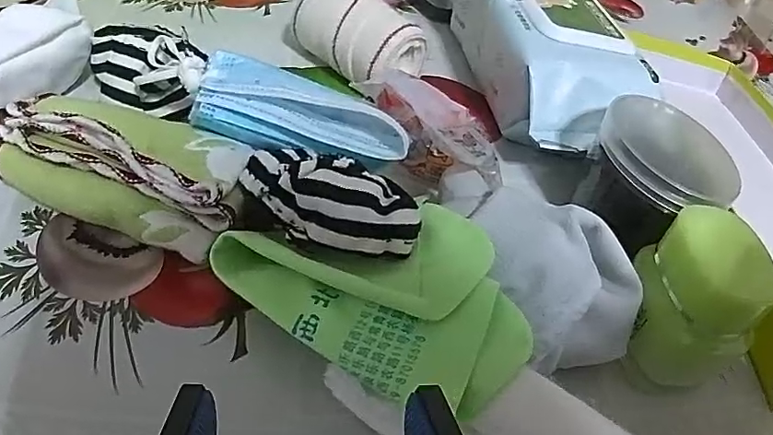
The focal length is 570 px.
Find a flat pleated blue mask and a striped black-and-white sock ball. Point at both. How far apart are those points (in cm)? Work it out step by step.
Flat pleated blue mask: pixel (298, 114), depth ≈ 21.3 cm
Striped black-and-white sock ball: pixel (333, 206), depth ≈ 17.7 cm
Difference in the image plane ≈ 4.0 cm
Depth difference = 21.3 - 17.7 = 3.6 cm
Distance = √(difference in the image plane² + depth difference²) = √(4.0² + 3.6²) = 5.4 cm
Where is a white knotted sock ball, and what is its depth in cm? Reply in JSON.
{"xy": [29, 50], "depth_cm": 23.8}
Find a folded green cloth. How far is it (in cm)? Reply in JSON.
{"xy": [379, 313], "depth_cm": 17.1}
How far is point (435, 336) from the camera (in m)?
0.164
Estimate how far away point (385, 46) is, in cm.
26.8
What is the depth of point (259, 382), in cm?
18.4
